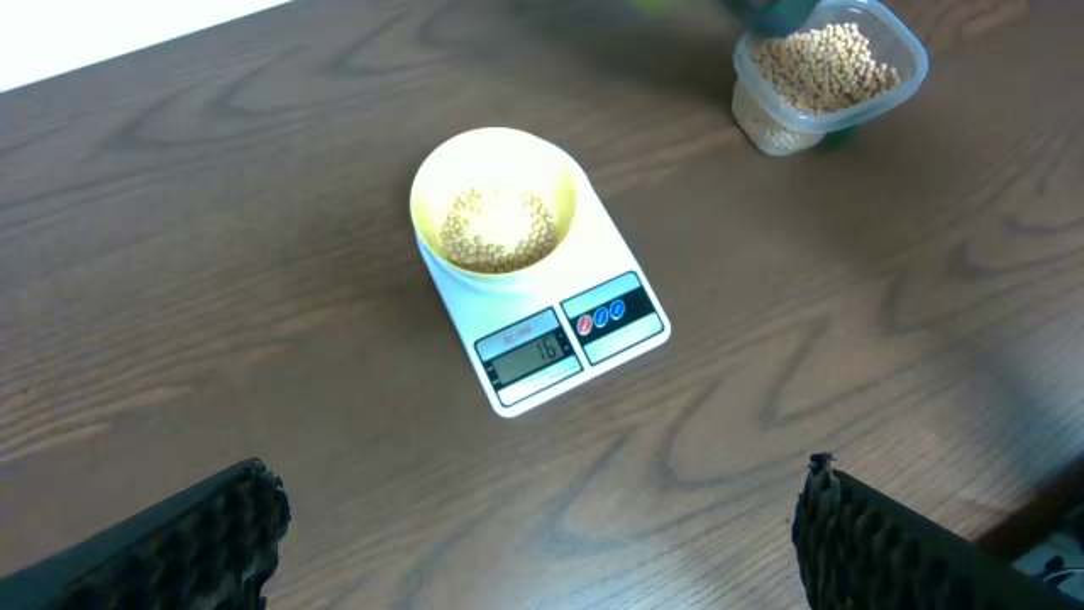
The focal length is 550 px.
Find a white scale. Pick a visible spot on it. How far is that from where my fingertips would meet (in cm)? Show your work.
Where the fingertips would meet: pixel (540, 500), depth ≈ 9.5 cm
White scale: pixel (554, 321), depth ≈ 42.4 cm
Forward = object depth − fingertip depth = 42.4 − 9.5 = 32.9 cm
Right of the fingertips ≈ 0.8 cm
Down from the fingertips ≈ -2.2 cm
Total distance = √(forward² + right² + down²) = √(32.9² + 0.8² + (-2.2)²) = 33.0 cm
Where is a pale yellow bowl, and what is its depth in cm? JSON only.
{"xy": [495, 158], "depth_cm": 42.3}
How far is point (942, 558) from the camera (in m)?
0.066
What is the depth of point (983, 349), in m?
0.455
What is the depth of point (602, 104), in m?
0.526
